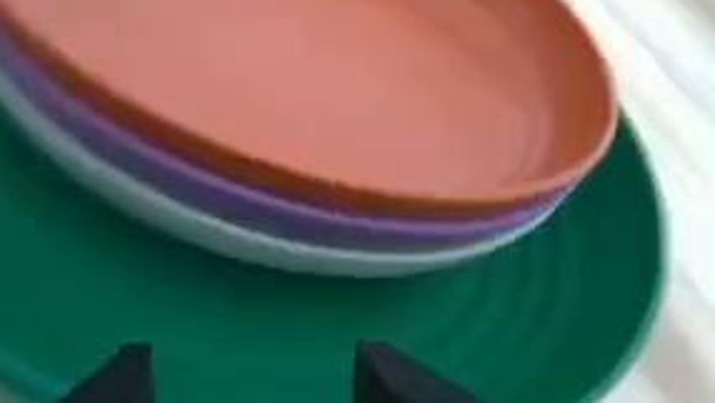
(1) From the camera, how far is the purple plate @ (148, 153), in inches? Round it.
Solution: 7 inches
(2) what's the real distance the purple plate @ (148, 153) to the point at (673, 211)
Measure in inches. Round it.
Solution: 11 inches
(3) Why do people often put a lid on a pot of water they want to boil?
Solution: The lid traps heat, so the water boils sooner.
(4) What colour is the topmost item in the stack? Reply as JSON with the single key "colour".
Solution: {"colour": "orange"}
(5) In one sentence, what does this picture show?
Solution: A stack of orange, purple and pale grey dishes sits on a larger green plate over a whitish surface, with dark gripper tips at the bottom edge.
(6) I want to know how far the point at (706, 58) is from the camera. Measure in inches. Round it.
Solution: 19 inches
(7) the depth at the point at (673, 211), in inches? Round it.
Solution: 15 inches
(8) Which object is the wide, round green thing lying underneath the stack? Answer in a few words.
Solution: A large plate
